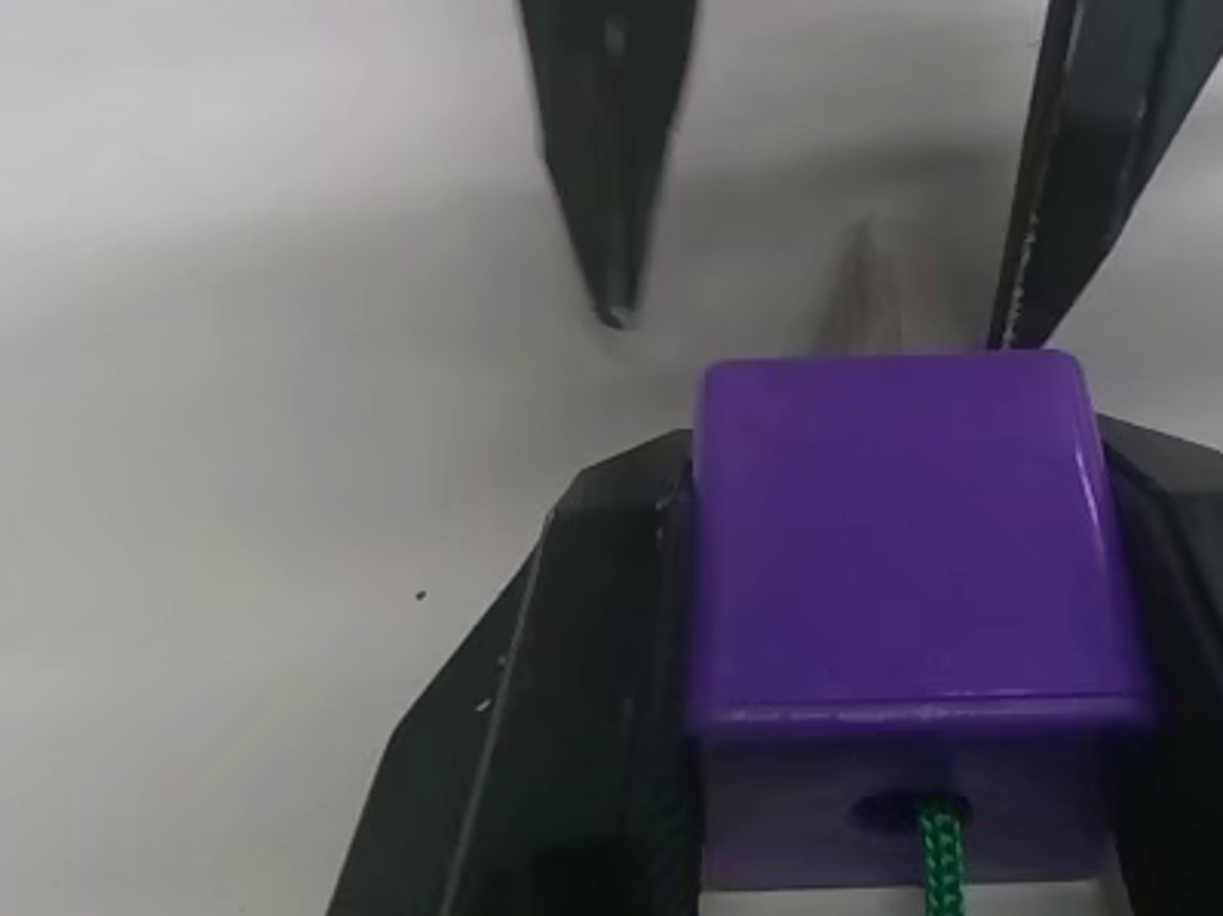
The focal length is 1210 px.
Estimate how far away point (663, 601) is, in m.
0.07
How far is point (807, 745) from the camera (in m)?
0.07
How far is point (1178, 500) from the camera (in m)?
0.08
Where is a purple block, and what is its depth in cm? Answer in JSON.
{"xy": [911, 629], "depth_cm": 7.3}
